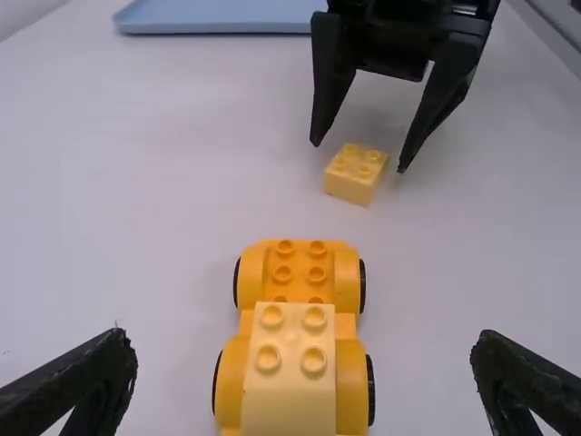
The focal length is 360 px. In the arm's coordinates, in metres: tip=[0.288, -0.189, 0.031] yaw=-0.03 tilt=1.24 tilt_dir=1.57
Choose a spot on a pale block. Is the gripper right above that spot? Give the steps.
Pale block: at (290, 390)
Going straight down, the gripper lands at: (309, 394)
Error right in the picture ≈ -0.006 m
Error up in the picture ≈ 0.002 m
Picture right, in the arm's axes = (cos(yaw), sin(yaw)) = (cos(-0.03), sin(-0.03)) = (1.000, -0.030)
Picture up, in the arm's axes = (-sin(yaw), cos(yaw)) = (0.030, 1.000)
Move = error right · picture right + error up · picture up = -0.006 · (1.000, -0.030) + 0.002 · (0.030, 1.000) = (-0.006, 0.002) m
New position = tip + move = (0.288, -0.189) + (-0.006, 0.002) = (0.282, -0.187) m
Distance to move = √((-0.006)² + 0.002²) = 0.006 m
Lined up (within 0.02 m)? 0.006 < 0.02, so yes
